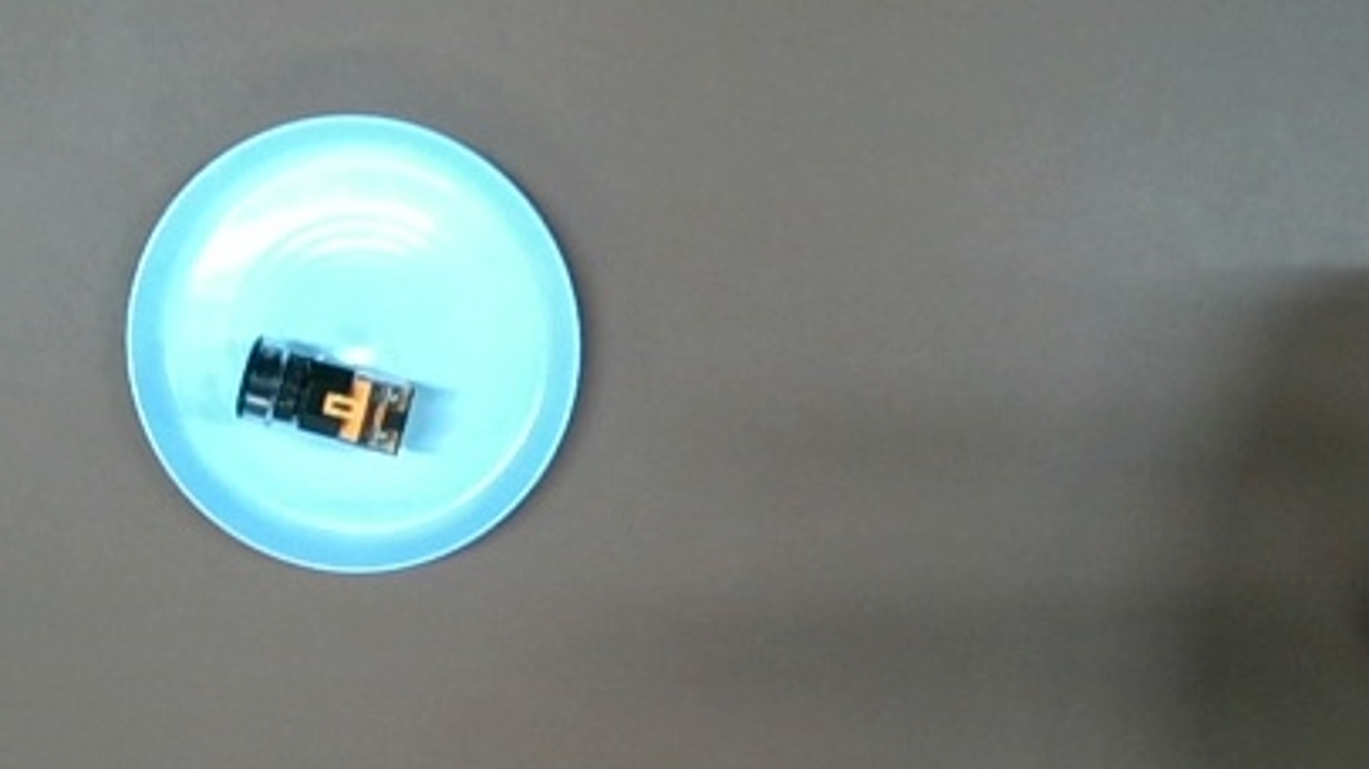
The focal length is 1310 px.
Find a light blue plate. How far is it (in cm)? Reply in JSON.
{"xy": [365, 244], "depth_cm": 53.9}
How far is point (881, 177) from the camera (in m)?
0.541
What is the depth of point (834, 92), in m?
0.536
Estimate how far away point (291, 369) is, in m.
0.517
